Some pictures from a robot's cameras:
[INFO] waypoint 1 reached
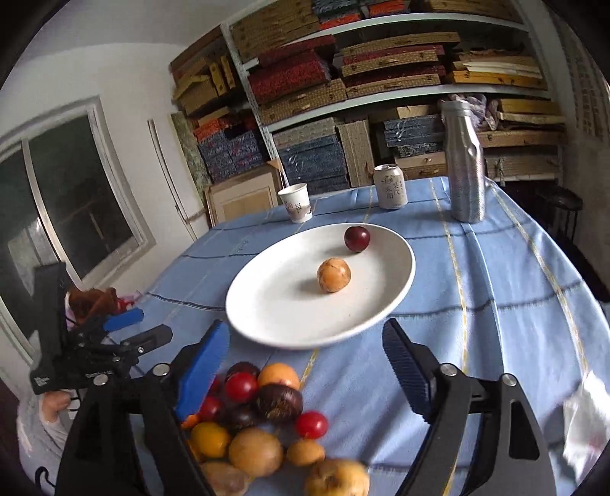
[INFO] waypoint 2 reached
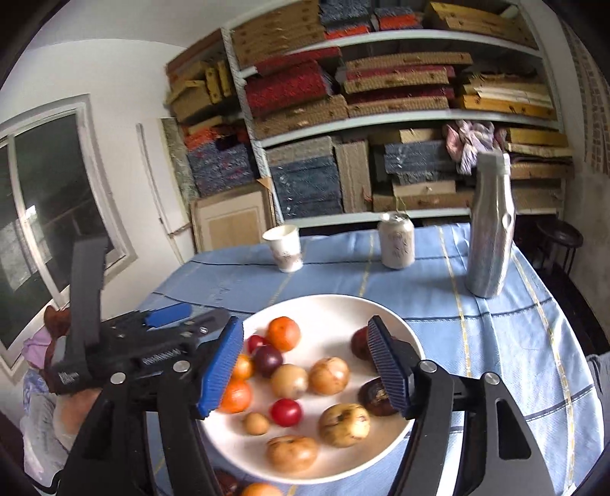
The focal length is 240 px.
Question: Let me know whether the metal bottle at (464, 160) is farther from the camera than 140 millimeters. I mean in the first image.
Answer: yes

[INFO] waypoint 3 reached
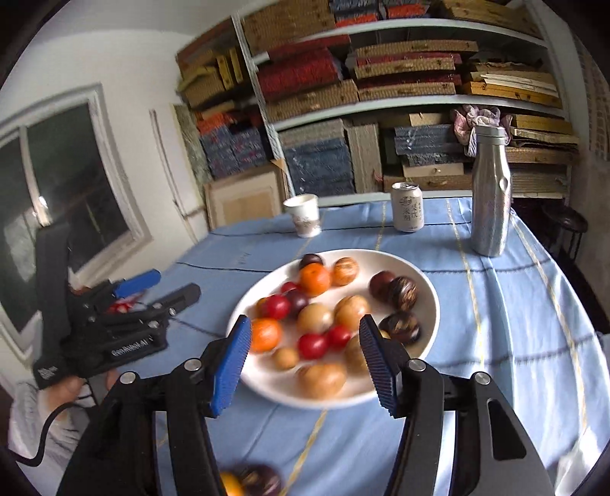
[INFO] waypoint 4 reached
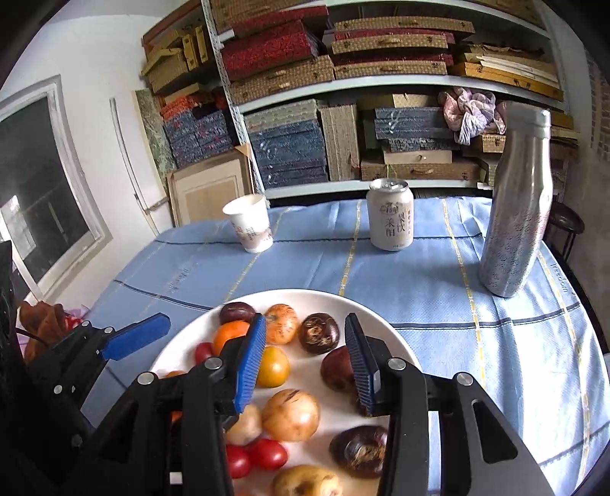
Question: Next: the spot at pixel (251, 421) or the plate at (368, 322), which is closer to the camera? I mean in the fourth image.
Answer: the spot at pixel (251, 421)

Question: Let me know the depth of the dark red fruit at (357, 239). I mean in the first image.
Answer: 340 millimeters

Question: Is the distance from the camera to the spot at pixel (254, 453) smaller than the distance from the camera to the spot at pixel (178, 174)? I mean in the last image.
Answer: yes

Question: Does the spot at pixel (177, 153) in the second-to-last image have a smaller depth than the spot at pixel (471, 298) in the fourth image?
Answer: no

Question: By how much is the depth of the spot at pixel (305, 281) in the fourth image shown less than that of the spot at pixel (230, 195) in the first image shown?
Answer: 1186 millimeters

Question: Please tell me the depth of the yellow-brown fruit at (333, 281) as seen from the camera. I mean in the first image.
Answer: 286 millimeters

